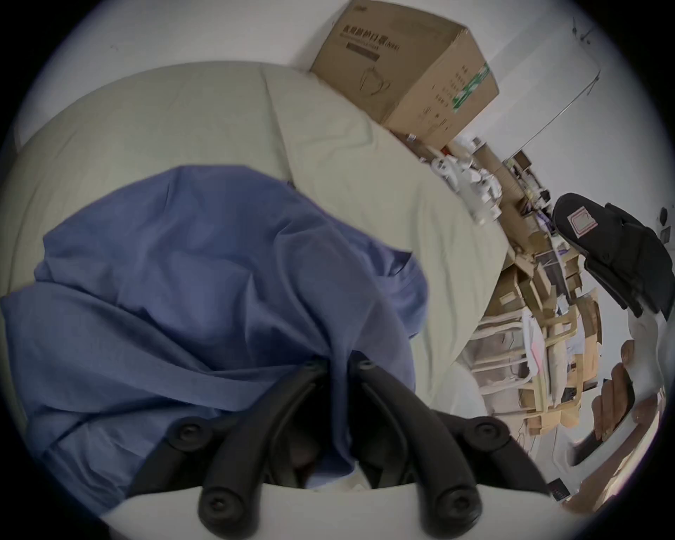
Please identify which of the spot at pixel (405, 153) and the spot at pixel (169, 253) is nearest the camera.
Answer:
the spot at pixel (169, 253)
Is the gap between the camera and the spot at pixel (239, 198) smaller than 21 cm?
Answer:
yes
how far apart the spot at pixel (475, 205) and the spot at pixel (239, 198)
Answer:
68.5 cm
What's the camera depth reading for the spot at pixel (260, 159)?
Answer:
23.2 cm
camera to the spot at pixel (475, 205) distance pls
Answer:
54.3 cm
What depth would a depth sensor at the camera report for the spot at pixel (182, 285)?
Answer:
12.4 cm
